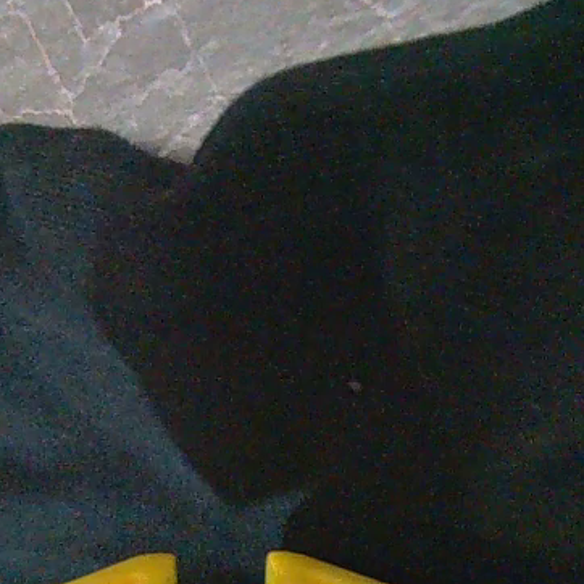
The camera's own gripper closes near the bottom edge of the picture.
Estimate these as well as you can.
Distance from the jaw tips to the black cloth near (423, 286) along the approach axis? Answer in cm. approximately 1 centimeter
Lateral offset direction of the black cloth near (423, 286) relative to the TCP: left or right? right
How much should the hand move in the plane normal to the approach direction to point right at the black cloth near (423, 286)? right: 26 mm and up: 43 mm
